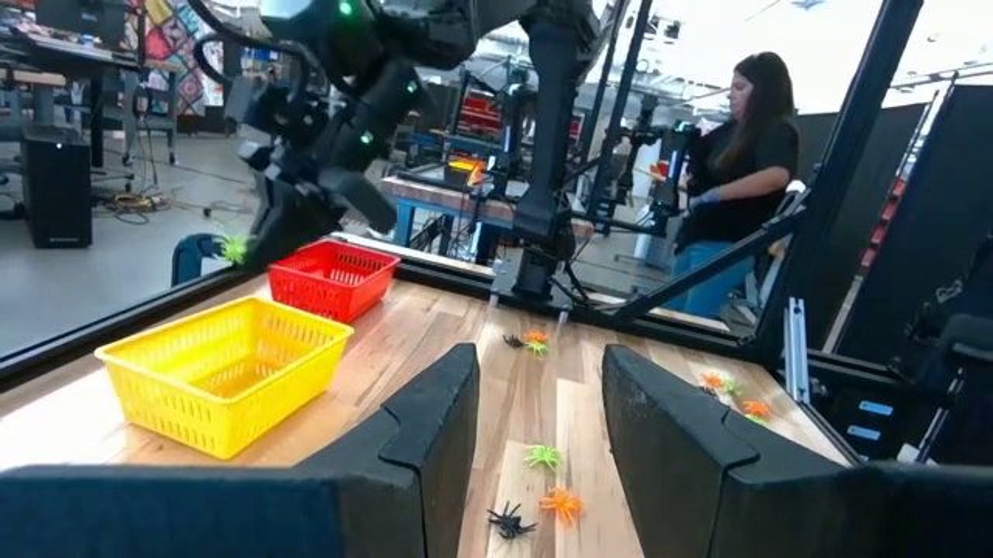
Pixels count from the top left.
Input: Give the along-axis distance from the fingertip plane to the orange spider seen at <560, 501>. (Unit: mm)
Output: approx. 201 mm
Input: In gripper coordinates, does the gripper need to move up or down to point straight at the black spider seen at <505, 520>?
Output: down
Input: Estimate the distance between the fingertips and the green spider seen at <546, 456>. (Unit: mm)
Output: approx. 342 mm
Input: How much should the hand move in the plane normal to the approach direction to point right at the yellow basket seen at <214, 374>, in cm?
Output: left by 25.4 cm and down by 16.3 cm
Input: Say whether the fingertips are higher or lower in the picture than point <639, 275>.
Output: lower
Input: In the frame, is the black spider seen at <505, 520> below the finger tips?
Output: yep
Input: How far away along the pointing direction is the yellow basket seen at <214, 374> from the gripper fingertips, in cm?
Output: approx. 27.7 cm
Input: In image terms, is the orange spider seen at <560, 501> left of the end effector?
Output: nope
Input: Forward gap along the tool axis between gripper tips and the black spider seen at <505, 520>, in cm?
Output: approx. 17.3 cm
